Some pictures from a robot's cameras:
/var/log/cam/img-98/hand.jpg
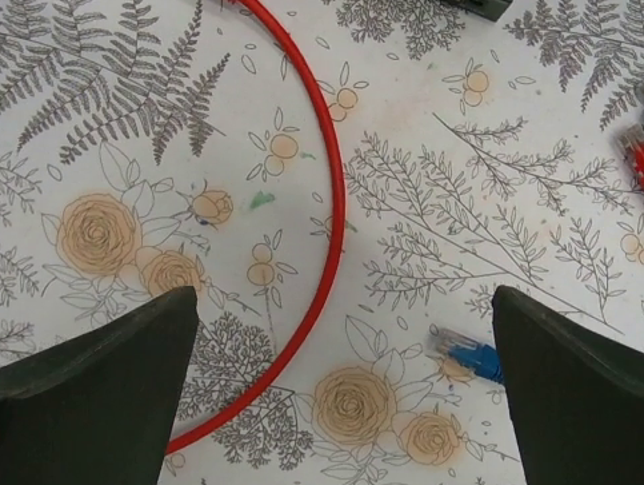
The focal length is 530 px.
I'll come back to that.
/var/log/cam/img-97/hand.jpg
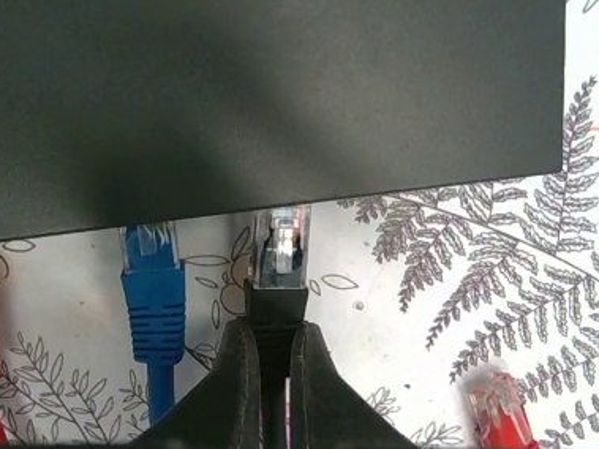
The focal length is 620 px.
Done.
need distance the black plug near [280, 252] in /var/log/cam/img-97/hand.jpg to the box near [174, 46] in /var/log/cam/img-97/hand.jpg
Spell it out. five centimetres
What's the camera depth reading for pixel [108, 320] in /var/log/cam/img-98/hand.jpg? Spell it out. twenty-six centimetres
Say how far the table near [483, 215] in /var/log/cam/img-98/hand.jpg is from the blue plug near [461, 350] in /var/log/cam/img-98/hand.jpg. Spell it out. six centimetres
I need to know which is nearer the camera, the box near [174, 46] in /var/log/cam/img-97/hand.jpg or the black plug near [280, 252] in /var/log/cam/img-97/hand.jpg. the box
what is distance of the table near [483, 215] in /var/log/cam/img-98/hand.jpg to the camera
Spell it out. twenty-four centimetres
